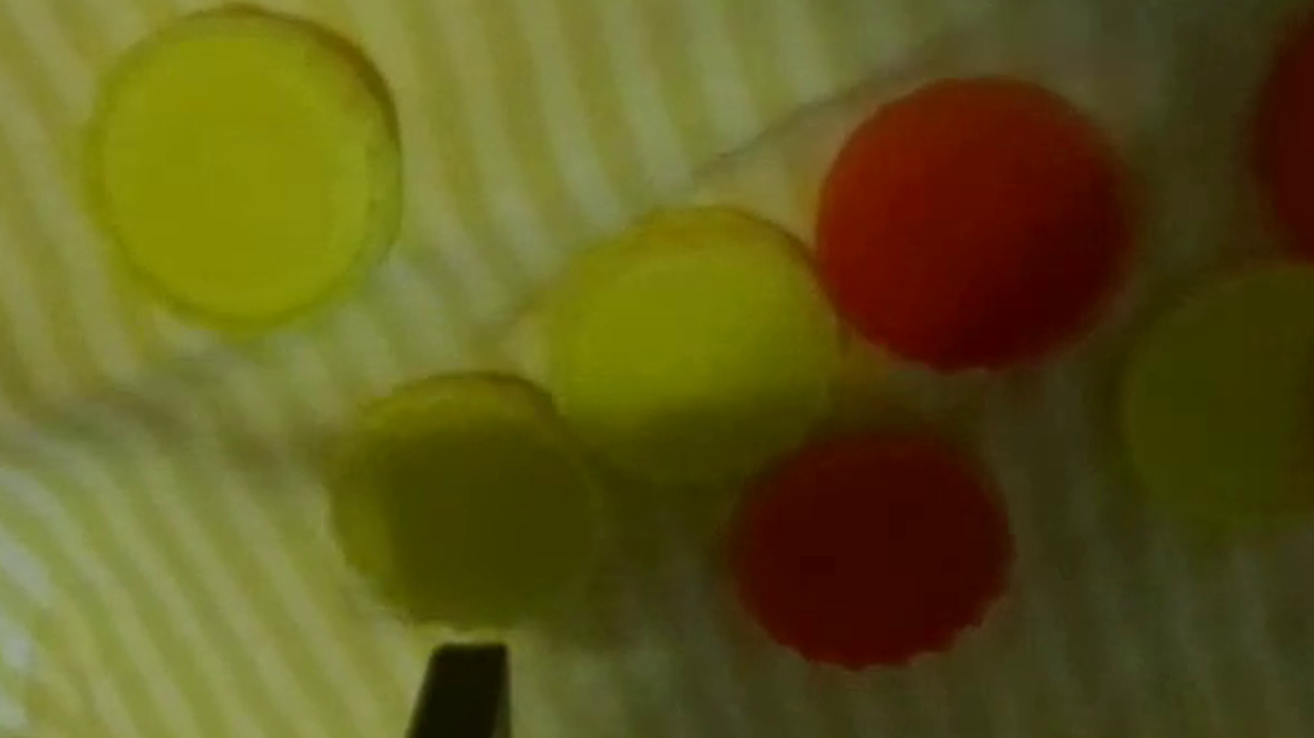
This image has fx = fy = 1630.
Operator: How far is the red disc at (969, 200) from me, looking through this camera?
Robot: 6.4 inches.
Operator: In the real world, how wide is the red disc at (969, 200)?
Robot: I'd say 1.2 inches.
